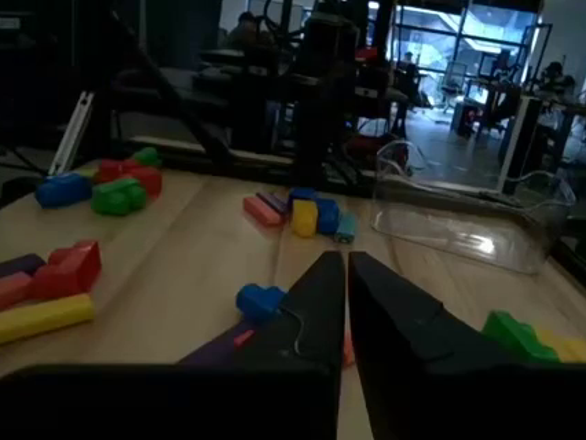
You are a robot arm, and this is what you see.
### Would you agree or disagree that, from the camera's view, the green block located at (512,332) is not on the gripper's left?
Agree

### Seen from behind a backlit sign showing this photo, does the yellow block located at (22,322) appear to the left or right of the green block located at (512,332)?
Right

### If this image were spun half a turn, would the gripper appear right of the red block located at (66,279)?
No

